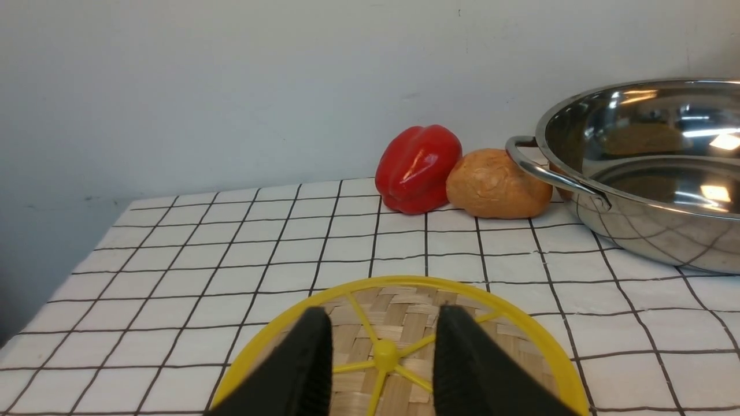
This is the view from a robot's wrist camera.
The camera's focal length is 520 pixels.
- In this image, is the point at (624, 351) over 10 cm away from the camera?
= Yes
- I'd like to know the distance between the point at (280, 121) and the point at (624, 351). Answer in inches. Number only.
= 15.4
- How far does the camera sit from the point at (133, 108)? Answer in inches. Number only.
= 21.9
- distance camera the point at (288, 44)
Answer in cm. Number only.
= 51.4
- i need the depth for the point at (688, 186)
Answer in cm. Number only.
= 48.8
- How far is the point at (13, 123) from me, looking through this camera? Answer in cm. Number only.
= 56.8
